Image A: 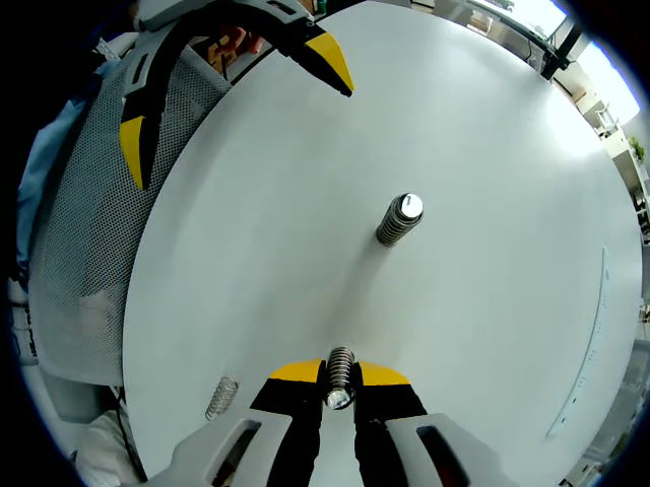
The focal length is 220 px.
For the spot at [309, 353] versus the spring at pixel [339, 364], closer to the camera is the spring at pixel [339, 364].
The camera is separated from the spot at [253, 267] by fifteen centimetres.
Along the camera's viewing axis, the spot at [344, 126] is sixteen centimetres out.
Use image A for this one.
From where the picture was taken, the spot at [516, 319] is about thirteen centimetres away.
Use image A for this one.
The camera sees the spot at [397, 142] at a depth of sixteen centimetres.
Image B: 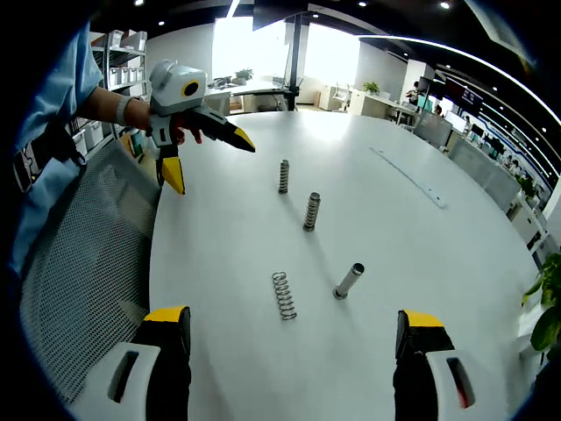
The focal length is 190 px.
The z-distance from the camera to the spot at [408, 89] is three hundred centimetres.
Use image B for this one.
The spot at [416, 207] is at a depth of thirty-three centimetres.
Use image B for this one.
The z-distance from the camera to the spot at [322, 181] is thirty-five centimetres.
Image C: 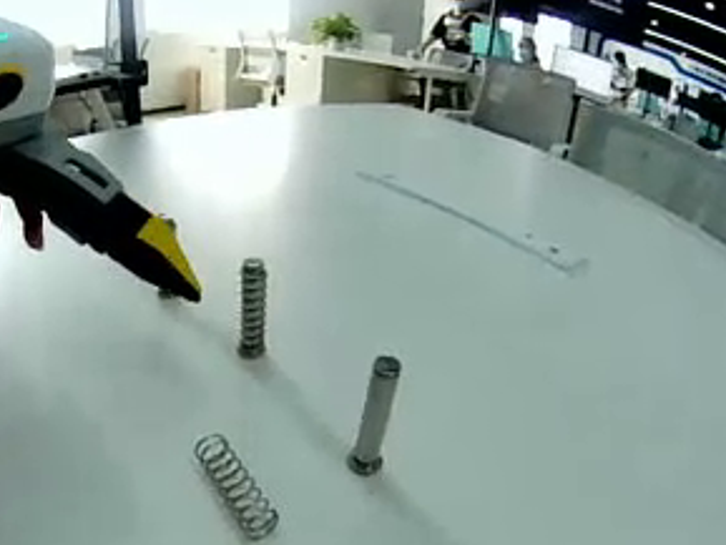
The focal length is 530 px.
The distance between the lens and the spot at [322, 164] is seventy-one centimetres.
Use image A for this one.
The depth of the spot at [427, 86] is sixteen centimetres.
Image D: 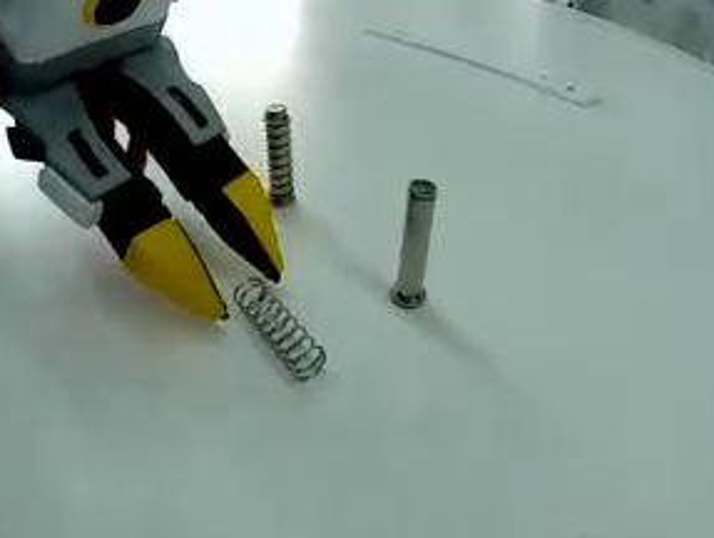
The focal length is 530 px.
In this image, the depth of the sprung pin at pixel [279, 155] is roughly twenty-eight centimetres.
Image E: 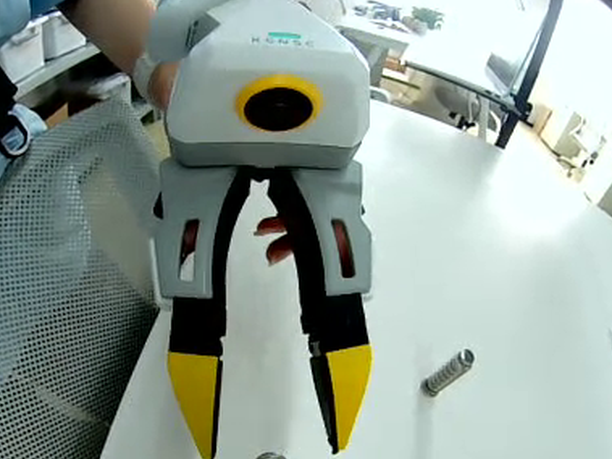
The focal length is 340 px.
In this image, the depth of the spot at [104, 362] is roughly twenty-three centimetres.
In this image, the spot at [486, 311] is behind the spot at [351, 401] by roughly nineteen centimetres.
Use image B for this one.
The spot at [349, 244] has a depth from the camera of twenty-five centimetres.
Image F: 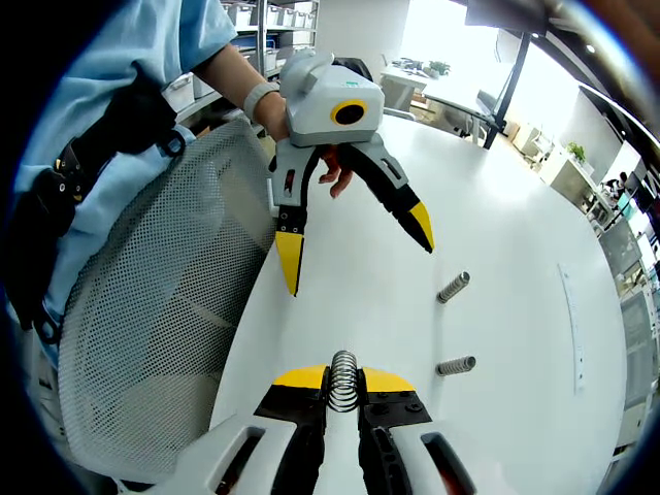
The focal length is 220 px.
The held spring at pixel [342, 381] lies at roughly ten centimetres from the camera.
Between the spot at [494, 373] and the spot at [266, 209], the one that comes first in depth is the spot at [494, 373].
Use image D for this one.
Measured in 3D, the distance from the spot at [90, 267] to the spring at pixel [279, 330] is twelve centimetres.
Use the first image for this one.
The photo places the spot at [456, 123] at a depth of sixteen centimetres.
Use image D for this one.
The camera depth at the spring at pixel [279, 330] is twenty-two centimetres.
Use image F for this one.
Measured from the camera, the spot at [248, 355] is twenty centimetres away.
